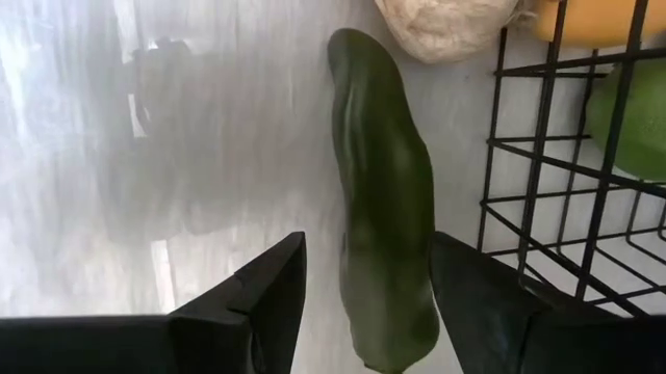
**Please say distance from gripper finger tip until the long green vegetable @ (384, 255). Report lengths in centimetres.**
0.6 centimetres.

